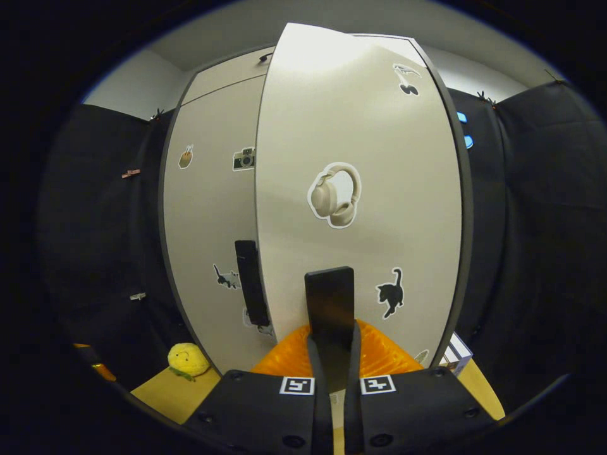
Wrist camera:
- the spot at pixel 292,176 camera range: 12.4 centimeters
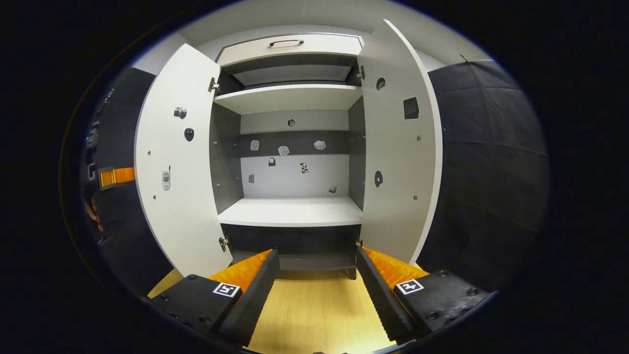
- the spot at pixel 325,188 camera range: 61.3 centimeters
